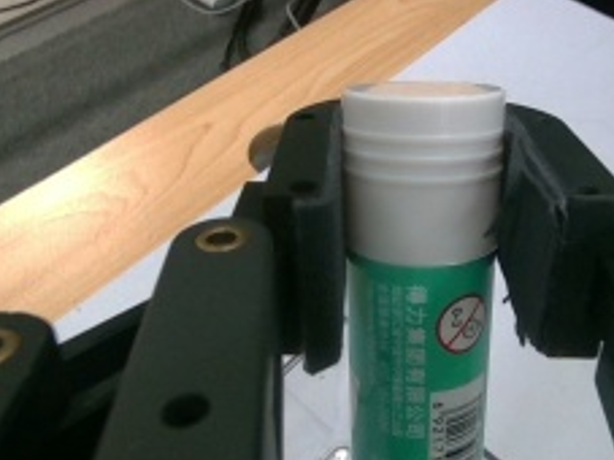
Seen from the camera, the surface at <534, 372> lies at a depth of 0.246 meters.
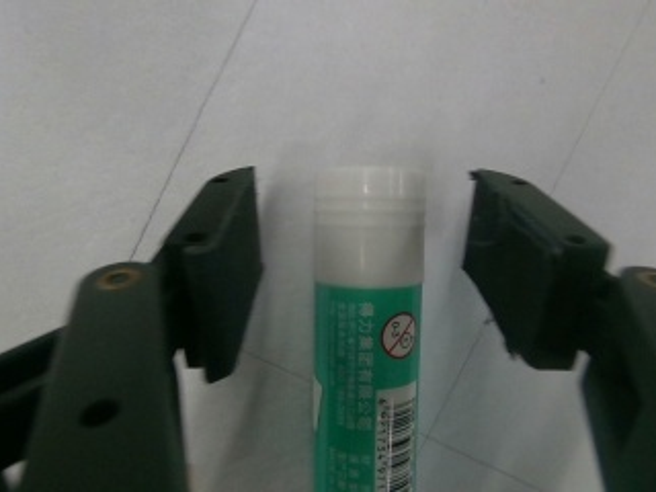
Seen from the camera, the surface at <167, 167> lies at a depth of 0.116 meters.
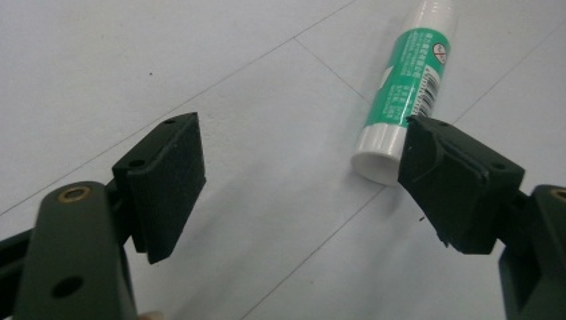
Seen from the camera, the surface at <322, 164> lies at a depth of 0.128 meters.
